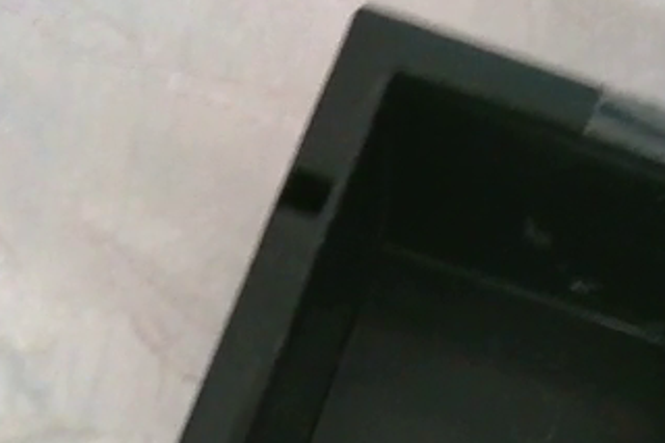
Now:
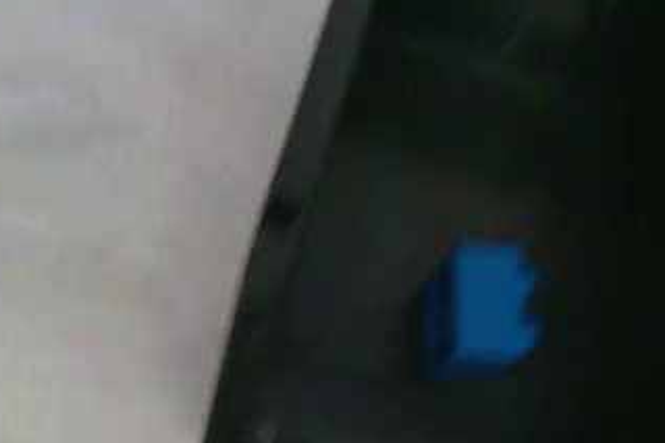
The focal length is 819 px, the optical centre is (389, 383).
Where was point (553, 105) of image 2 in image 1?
[658, 352]
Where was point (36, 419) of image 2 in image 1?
out of view
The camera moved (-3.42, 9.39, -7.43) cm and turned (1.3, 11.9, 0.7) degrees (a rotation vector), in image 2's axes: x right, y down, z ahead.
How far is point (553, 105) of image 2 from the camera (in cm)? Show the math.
Match in image 1: (658, 352)
Lens distortion: small
Without the rotation = (658, 352) rotated by (-1.3, -11.9, -0.7) degrees = (479, 369)
Shift in y = 369 - 105 = 264 px
Pixels from centre = 369 - 383 = -14 px
Depth = (focal length * move down - pixels from centre * move ahead) / shift = (819 * 9.39 - (-14) * (-7.43)) / 264 = (7690.41 - 104.02) / 264 = 7586.39 / 264 = 28.7 cm
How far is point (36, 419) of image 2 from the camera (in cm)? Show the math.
Match in image 1: out of view, so can't triangulate
Depth ~ 22.7 cm
